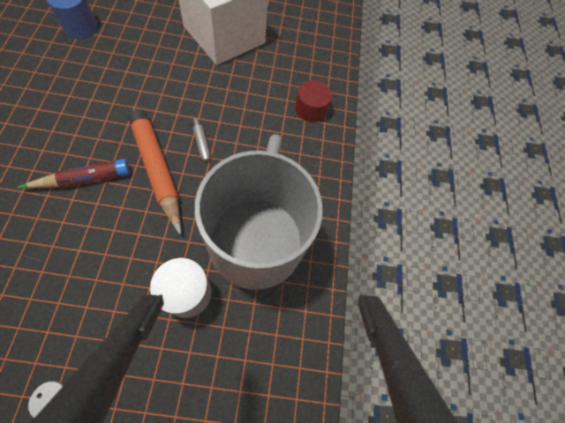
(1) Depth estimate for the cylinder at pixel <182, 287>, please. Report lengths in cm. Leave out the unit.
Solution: 24.5
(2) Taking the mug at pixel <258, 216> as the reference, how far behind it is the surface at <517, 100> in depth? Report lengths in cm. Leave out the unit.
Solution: 112.7
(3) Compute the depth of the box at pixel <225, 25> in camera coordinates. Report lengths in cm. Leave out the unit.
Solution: 34.6
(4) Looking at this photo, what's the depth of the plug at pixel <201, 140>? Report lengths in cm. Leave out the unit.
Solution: 33.2
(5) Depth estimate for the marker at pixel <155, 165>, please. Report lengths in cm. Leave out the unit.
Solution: 30.6
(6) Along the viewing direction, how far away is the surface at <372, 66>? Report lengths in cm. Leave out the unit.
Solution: 142.9
